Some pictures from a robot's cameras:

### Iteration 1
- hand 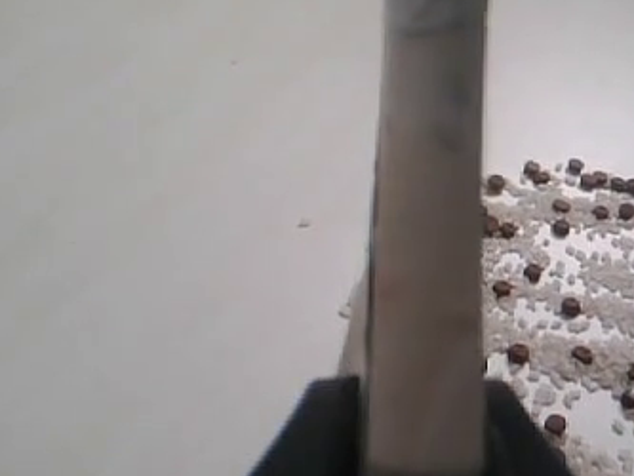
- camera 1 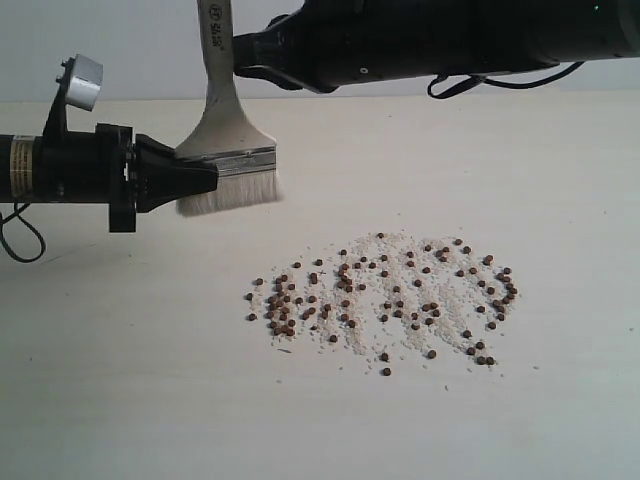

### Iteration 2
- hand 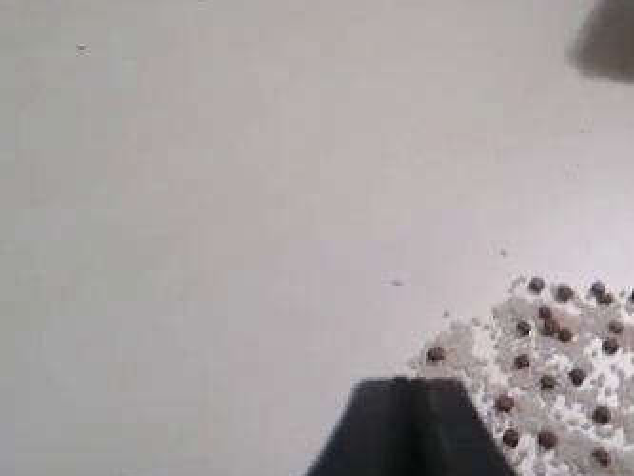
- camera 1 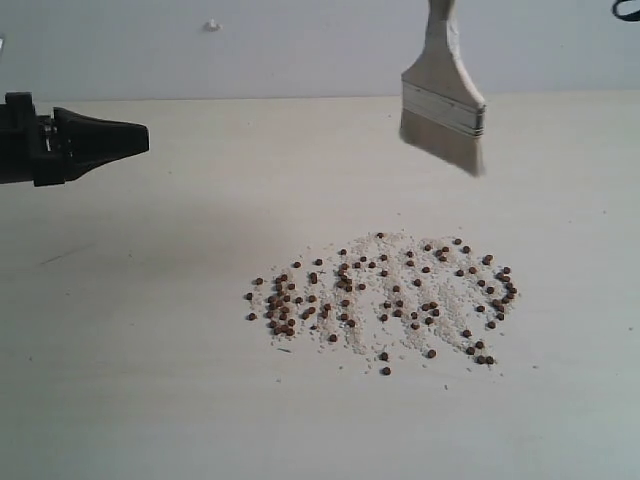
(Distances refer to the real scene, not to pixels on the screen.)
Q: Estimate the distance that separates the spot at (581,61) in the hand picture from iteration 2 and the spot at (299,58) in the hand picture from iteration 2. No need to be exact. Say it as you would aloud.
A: Twenty-six centimetres.
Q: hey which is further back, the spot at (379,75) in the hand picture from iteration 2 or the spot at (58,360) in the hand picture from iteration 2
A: The spot at (379,75) in the hand picture from iteration 2.
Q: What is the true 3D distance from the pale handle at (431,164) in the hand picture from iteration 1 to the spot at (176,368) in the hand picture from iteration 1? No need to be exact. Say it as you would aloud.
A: Twenty-four centimetres.
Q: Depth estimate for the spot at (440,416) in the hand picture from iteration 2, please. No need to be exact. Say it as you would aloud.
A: Ten centimetres.
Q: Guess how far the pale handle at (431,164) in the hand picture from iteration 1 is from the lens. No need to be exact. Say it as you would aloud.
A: Nine centimetres.
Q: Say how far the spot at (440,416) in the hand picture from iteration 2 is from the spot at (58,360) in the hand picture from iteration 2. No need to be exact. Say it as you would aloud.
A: Twenty-eight centimetres.
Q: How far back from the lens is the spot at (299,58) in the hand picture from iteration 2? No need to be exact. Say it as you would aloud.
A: Sixty centimetres.
